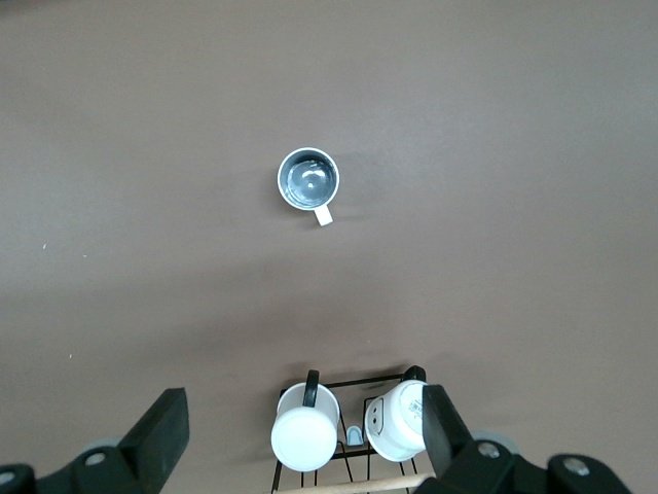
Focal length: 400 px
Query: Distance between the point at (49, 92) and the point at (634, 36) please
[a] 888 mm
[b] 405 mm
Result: [a]
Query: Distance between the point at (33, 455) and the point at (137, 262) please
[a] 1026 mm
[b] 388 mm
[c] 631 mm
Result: [b]
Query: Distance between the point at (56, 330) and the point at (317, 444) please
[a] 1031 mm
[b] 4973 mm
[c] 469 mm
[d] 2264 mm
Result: [c]
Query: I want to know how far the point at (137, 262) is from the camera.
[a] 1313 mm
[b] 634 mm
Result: [b]
